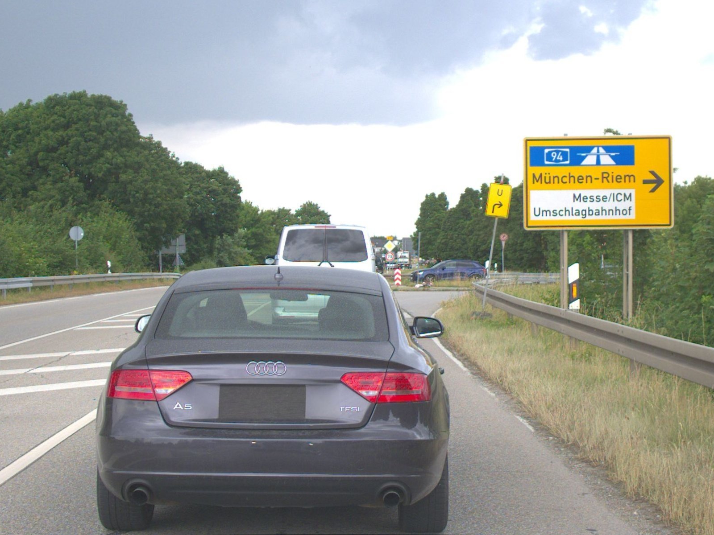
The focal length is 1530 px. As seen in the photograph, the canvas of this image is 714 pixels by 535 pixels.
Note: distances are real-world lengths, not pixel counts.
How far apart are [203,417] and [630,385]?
24.2 feet

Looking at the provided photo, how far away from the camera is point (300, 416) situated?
694 cm

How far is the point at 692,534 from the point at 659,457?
1851 millimetres

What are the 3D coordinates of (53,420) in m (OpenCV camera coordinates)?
(-2.64, 1.33, 13.26)

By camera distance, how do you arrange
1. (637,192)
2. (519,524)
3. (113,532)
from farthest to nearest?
(637,192) → (519,524) → (113,532)

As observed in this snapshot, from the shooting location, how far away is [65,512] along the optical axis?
8719 mm

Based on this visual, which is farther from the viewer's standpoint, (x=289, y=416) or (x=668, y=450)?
(x=668, y=450)

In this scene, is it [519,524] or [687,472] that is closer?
[519,524]

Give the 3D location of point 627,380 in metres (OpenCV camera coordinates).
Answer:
(2.54, 1.05, 14.41)

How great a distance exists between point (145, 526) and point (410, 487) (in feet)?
4.71

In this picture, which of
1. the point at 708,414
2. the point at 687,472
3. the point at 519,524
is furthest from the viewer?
the point at 708,414

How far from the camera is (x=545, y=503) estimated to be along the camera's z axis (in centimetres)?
924

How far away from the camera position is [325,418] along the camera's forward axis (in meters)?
7.10

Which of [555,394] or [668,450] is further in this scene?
[555,394]

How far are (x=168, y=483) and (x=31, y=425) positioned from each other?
6260 millimetres

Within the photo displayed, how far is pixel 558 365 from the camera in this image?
55.6ft

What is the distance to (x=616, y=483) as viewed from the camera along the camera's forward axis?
989 cm

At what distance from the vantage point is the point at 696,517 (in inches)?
320

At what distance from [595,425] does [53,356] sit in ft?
36.0

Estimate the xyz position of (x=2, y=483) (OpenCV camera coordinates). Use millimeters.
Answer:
(-2259, 1368, 9707)

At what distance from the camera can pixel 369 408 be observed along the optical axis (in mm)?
6972

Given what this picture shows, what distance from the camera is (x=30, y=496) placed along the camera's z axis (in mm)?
9250

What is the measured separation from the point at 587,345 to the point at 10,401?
7.06 meters
